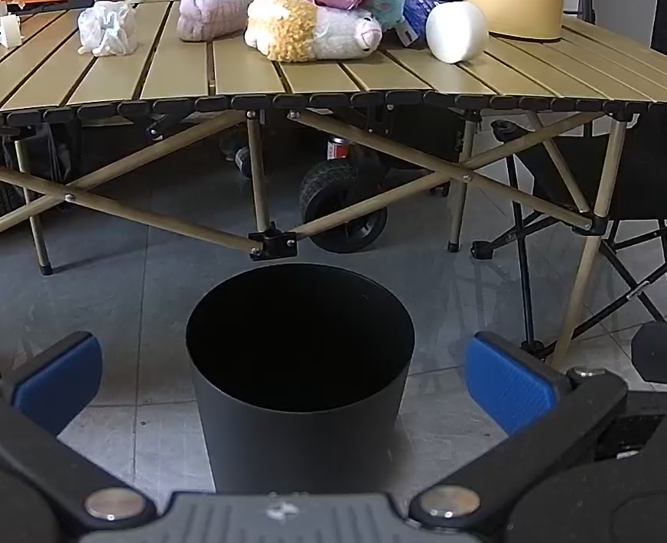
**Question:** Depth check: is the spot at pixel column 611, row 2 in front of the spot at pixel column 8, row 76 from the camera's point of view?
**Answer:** Nope

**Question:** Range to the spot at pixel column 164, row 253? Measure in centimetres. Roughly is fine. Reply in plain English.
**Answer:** Around 112 cm.

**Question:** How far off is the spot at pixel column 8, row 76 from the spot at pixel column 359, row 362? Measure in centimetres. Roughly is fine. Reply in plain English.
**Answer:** 50 cm

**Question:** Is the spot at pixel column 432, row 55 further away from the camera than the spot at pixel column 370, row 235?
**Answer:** Nope

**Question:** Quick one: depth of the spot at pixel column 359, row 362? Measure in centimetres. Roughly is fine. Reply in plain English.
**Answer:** 67 cm or so.

